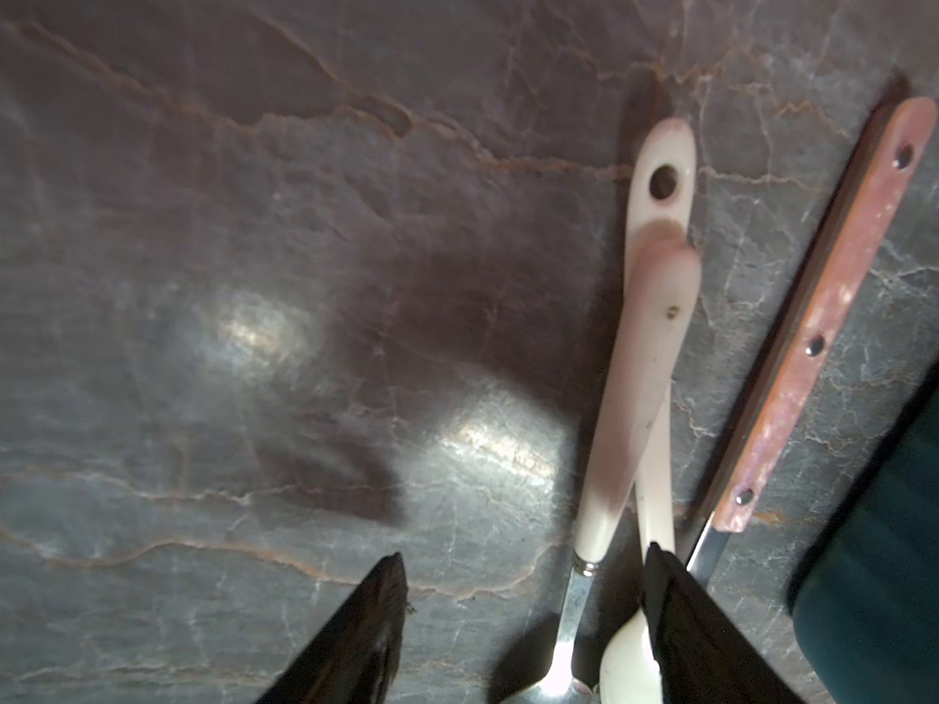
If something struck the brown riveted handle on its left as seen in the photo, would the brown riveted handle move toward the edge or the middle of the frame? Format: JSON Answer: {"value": "the edge"}
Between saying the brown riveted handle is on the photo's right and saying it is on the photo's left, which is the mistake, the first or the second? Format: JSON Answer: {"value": "the second"}
